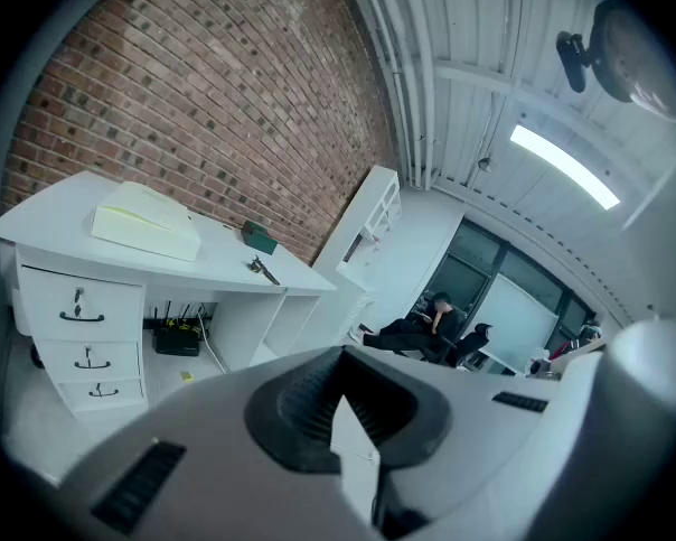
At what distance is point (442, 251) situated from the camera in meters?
2.425

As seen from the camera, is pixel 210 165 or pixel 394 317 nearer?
pixel 210 165

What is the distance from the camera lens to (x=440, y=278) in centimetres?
270.4

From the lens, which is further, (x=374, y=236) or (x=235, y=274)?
(x=374, y=236)

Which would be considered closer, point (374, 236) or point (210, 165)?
point (210, 165)

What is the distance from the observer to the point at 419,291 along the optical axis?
97.13 inches

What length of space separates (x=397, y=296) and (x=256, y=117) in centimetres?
262.8

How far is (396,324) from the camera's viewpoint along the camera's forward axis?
7.476 feet

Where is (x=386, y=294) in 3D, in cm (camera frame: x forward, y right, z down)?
(258.7, 76.5, 37.3)

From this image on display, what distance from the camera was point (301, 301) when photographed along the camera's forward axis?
1050 millimetres

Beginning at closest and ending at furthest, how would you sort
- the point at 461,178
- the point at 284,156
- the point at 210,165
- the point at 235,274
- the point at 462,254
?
the point at 235,274, the point at 210,165, the point at 284,156, the point at 461,178, the point at 462,254

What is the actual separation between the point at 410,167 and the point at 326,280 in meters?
2.277

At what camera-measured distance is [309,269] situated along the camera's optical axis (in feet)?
3.440

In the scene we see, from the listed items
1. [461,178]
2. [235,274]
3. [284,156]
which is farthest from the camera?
[461,178]

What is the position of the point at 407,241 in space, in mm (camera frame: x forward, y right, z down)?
(2592, 1133, -470)

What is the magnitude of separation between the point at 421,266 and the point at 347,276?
149.2 cm

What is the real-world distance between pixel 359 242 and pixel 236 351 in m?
1.986

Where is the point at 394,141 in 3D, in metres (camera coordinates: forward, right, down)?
(1.748, 0.708, -1.618)

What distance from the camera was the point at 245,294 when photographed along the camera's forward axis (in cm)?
83.1

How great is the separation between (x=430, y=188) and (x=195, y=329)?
3.561 meters

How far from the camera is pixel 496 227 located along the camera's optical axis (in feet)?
7.243

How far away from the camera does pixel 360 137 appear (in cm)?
129.6

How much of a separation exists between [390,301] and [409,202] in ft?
5.664
